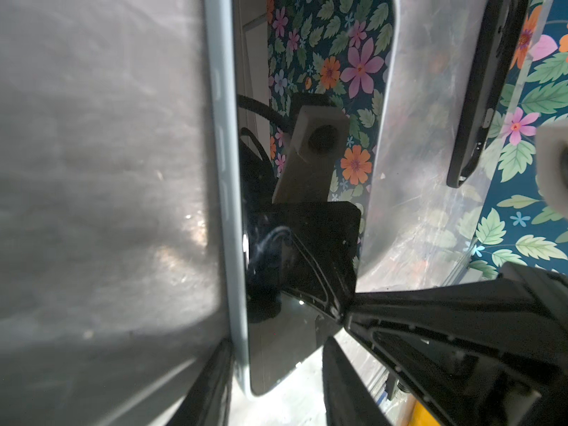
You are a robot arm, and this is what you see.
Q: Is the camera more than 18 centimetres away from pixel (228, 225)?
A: No
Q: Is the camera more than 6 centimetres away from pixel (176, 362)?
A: Yes
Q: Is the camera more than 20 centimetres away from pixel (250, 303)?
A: No
